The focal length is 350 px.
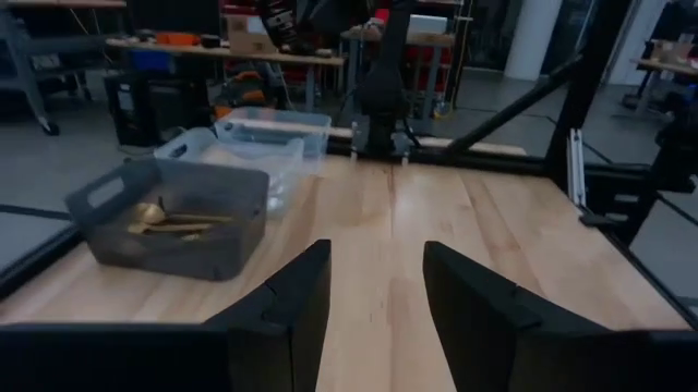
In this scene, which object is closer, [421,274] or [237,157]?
[421,274]

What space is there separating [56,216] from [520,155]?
7.332ft

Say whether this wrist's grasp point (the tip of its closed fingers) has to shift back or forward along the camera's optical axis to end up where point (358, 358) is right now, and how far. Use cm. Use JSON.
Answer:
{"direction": "forward", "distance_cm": 21.4}

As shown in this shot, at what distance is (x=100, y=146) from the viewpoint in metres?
2.724

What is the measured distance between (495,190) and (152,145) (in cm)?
284.3

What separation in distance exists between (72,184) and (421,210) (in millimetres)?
2437

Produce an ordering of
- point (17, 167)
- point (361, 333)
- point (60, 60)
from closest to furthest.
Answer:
1. point (361, 333)
2. point (17, 167)
3. point (60, 60)

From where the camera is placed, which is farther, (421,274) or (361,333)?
(421,274)

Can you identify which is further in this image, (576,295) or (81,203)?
(576,295)

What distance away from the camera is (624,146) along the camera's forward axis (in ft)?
11.433

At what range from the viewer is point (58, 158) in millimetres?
2476

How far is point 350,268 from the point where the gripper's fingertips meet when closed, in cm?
33.4

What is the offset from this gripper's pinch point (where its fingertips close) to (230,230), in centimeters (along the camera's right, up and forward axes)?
(-13.8, -1.4, 26.6)

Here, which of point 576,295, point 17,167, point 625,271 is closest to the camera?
point 576,295

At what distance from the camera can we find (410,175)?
0.697m

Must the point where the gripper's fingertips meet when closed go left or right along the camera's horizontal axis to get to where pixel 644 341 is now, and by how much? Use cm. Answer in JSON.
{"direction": "right", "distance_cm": 2.1}

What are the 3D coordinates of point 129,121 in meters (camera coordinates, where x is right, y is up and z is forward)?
(-1.732, 0.608, 2.731)

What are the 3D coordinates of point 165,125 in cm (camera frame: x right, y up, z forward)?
(-143.7, 56.8, 271.0)

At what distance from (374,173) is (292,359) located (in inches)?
25.23

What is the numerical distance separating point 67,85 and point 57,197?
7.392 feet

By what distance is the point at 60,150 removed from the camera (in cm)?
258.8

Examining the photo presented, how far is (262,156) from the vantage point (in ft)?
1.993

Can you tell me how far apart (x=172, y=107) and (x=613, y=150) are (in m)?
3.898

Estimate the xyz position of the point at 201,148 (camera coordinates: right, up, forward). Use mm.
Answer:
(-260, 88, 609)

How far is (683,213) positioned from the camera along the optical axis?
255.0 cm

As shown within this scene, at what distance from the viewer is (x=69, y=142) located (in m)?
2.741

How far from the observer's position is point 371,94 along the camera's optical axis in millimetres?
687
